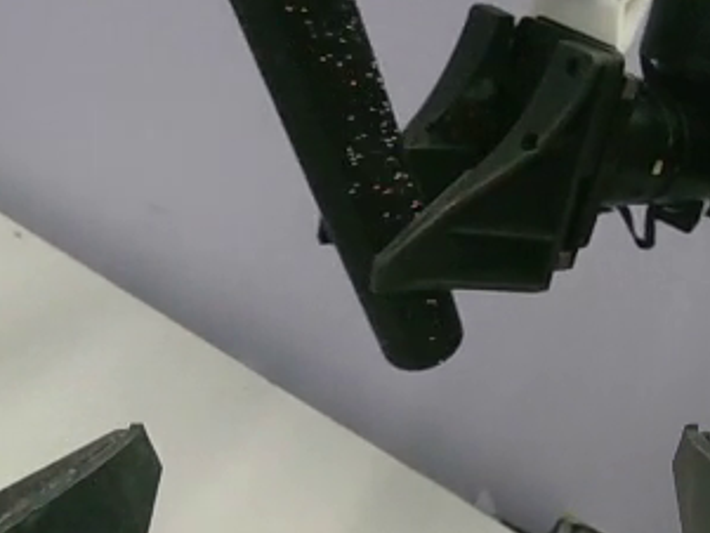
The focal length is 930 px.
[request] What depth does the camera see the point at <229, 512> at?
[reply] Around 731 millimeters.
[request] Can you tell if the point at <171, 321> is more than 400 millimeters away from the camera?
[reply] Yes.
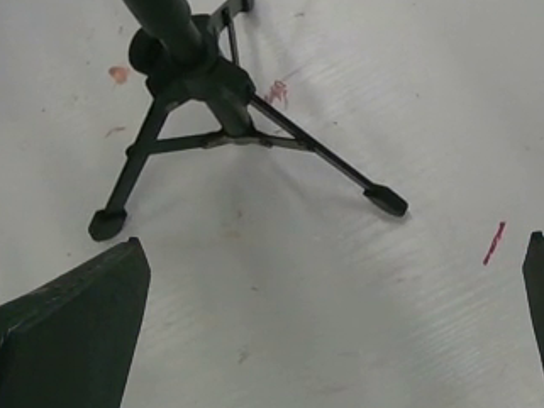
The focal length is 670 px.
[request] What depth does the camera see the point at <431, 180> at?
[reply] Around 335 millimeters.
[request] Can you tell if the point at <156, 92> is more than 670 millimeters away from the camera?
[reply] No.
